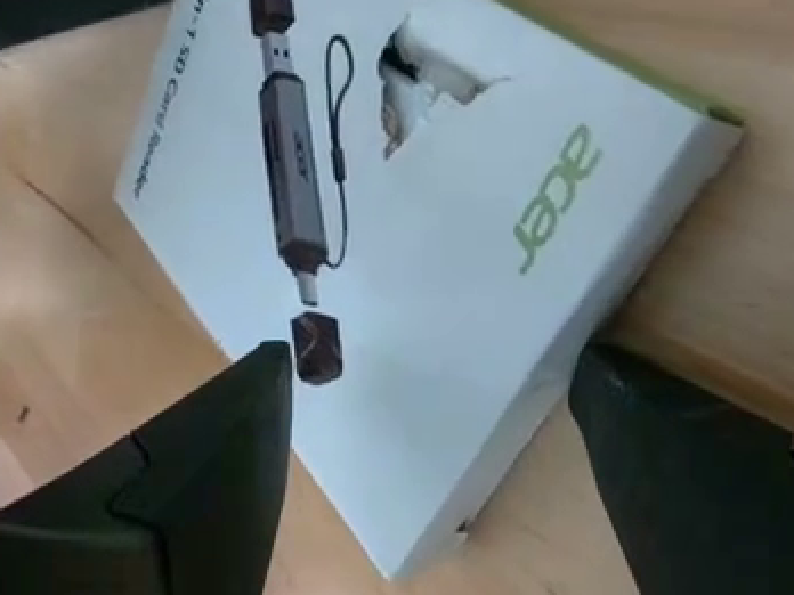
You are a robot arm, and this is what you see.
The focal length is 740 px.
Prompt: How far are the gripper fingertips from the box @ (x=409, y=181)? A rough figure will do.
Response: Roughly 3 cm

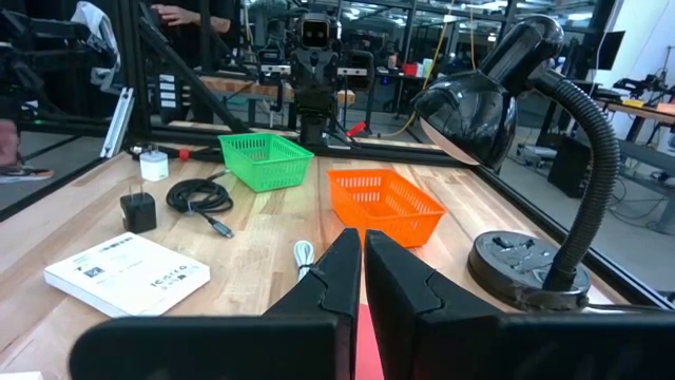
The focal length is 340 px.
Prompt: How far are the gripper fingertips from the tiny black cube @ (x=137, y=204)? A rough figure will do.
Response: Roughly 38 cm

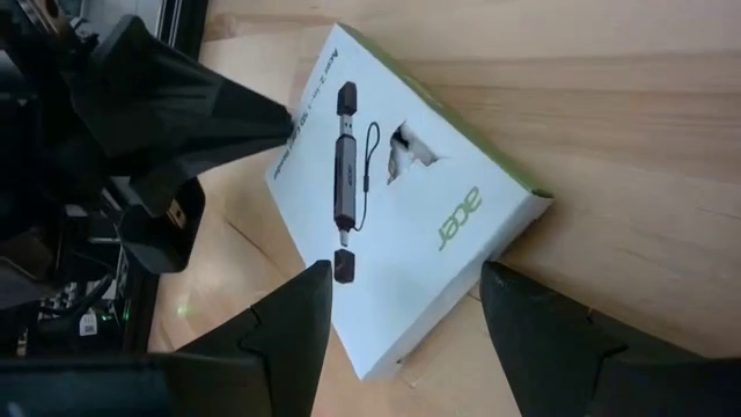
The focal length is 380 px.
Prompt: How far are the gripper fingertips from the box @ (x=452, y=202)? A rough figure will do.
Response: Roughly 3 cm

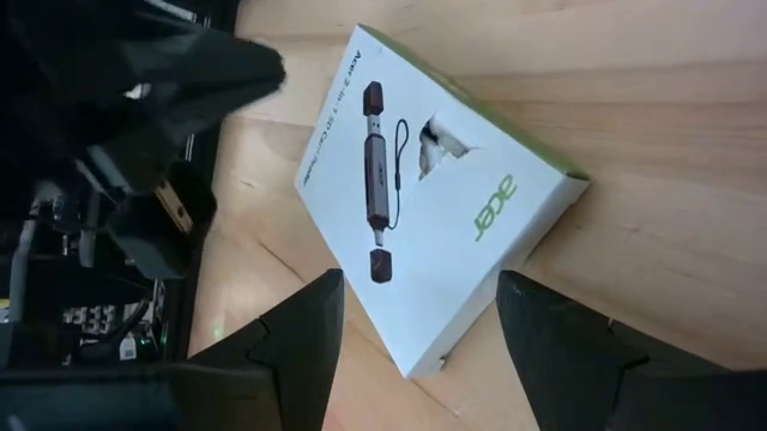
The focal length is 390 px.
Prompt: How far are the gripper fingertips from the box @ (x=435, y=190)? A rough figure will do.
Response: Roughly 3 cm

